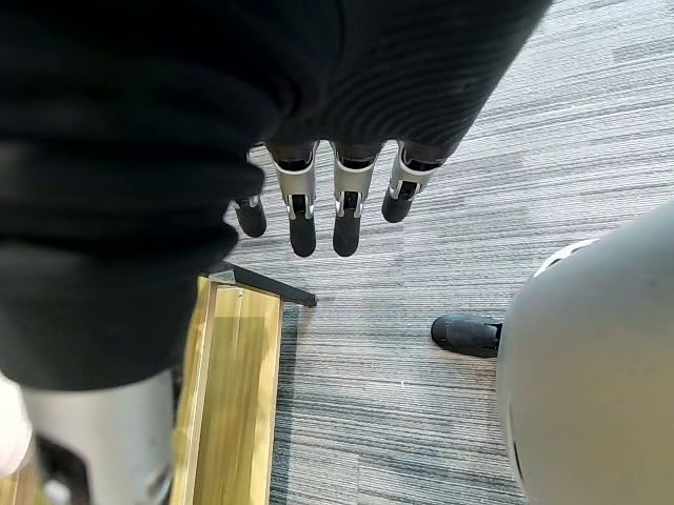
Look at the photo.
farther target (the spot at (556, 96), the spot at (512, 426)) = spot at (556, 96)
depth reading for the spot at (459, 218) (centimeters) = 56.0
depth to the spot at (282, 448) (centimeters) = 60.2
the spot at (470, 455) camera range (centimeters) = 48.0
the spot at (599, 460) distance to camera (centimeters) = 9.8
